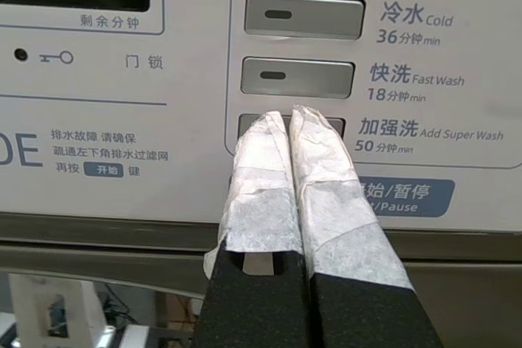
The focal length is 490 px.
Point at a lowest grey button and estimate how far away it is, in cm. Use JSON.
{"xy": [273, 77], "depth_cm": 13.0}
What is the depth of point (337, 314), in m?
0.07
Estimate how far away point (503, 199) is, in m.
0.15
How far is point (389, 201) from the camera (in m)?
0.15
